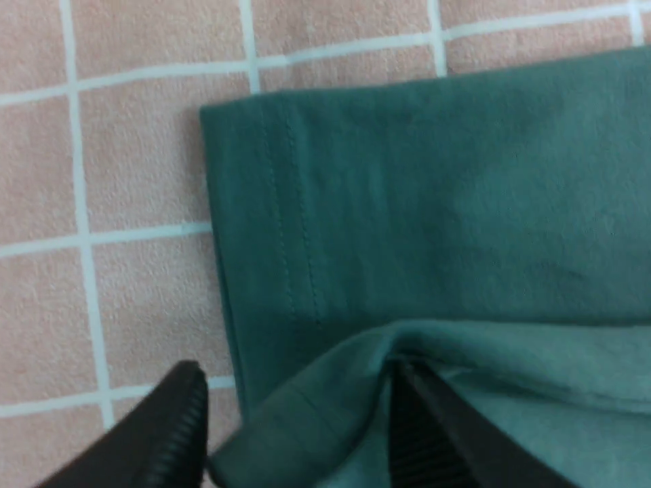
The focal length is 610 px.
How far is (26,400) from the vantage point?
15.8cm

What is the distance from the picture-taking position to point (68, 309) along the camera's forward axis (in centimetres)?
16.0

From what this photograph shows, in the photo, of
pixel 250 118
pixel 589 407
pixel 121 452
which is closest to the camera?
pixel 121 452

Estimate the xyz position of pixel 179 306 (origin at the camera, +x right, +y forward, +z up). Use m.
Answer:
(-0.039, 0.160, -0.017)

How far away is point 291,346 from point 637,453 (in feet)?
0.255

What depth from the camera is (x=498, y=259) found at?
14.5 cm

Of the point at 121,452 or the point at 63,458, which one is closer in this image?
the point at 121,452

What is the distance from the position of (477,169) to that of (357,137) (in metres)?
0.029

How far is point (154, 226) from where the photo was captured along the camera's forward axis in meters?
0.161

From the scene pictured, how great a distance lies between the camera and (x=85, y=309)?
0.525ft

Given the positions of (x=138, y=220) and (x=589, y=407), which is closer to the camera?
(x=589, y=407)

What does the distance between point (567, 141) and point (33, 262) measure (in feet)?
0.456

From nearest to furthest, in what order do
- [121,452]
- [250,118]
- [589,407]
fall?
[121,452], [589,407], [250,118]

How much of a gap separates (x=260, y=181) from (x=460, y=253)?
5.2cm

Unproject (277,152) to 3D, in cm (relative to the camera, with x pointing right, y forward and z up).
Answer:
(-1.2, 15.2, 2.3)

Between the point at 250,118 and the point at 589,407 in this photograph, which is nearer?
the point at 589,407

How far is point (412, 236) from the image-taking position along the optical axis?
14.8 centimetres

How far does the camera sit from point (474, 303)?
146 millimetres

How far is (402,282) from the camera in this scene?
14.8cm

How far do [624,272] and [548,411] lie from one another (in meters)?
0.037

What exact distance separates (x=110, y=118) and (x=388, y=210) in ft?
0.261

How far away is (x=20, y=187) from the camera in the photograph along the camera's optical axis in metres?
0.165

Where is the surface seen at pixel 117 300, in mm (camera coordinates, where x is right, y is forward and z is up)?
(-55, 160, -15)
